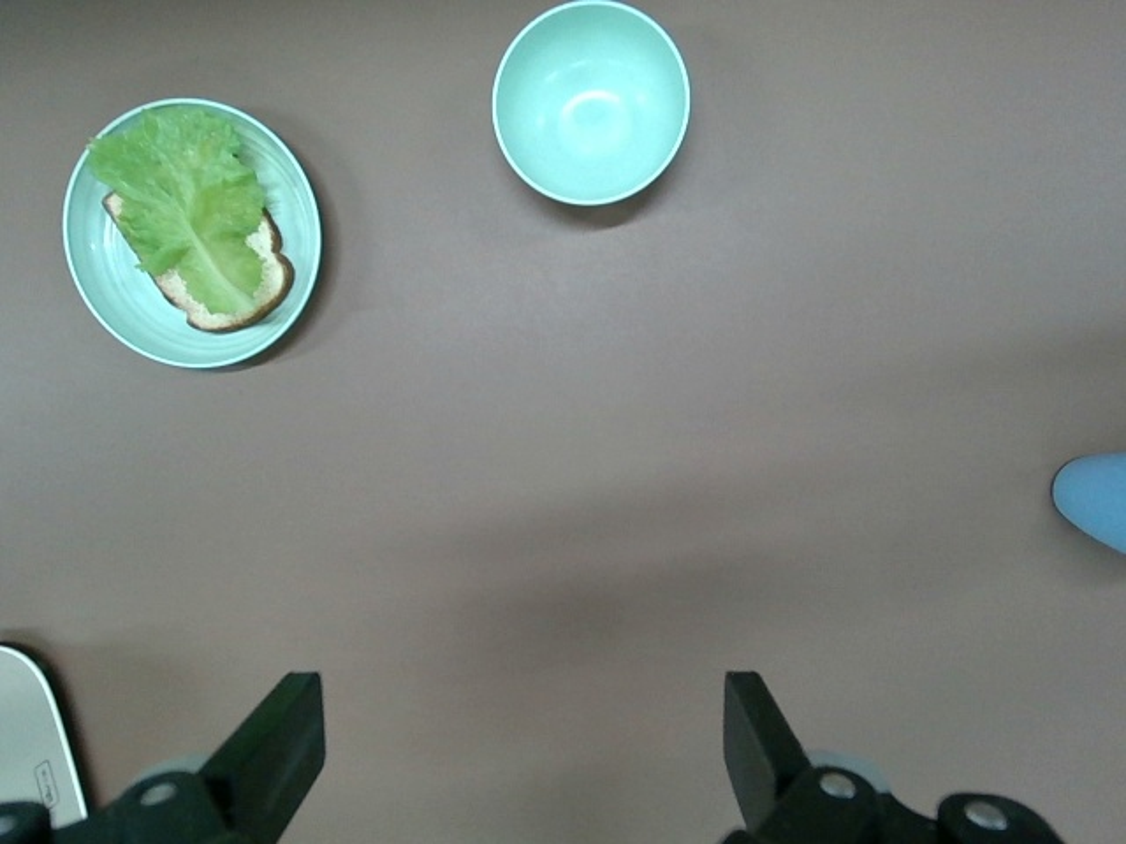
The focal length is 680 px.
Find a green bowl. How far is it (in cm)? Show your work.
Position in the image: (592, 78)
Edge pixels: (493, 102), (688, 102)
Apparent span = 688 - 493 = 195 px
Physical span ~ 13.4 cm
Depth = focal length * physical span / apparent span = 680 * 13.4 / 195 = 46.7 cm
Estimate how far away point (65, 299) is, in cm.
53.9
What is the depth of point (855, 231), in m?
0.51
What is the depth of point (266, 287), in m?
0.51
